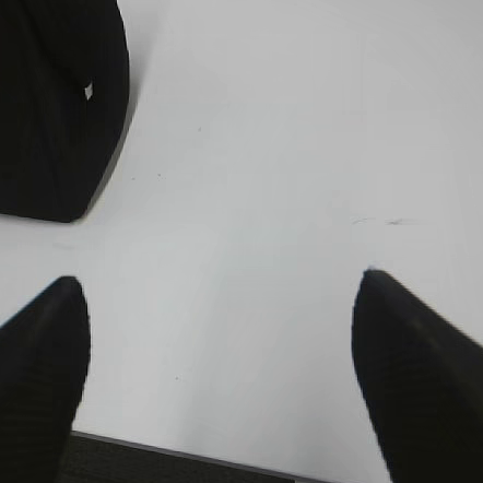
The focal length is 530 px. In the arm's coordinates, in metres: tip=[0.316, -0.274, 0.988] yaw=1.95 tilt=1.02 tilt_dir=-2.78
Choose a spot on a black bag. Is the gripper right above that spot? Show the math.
Black bag: pixel (19, 83)
Where the gripper would land: (207, 473)
Gap right in the image ≈ -0.106 m
Gap up in the image ≈ 0.178 m
Image right, in the arm's axes = (cos(yaw), sin(yaw)) = (cos(1.95), sin(1.95)) = (-0.370, 0.929)
Image up, in the arm's axes = (-sin(yaw), cos(yaw)) = (-0.929, -0.370)
Move = gap right · image right + gap up · image up = -0.106 · (-0.370, 0.929) + 0.178 · (-0.929, -0.370) = (-0.126, -0.164) m
New position = tip + move = (0.316, -0.274) + (-0.126, -0.164) = (0.190, -0.438) m
Distance to move = √((-0.126)² + (-0.164)²) = 0.207 m
Lined up (within 0.02 m)? 0.207 ≥ 0.02, so no
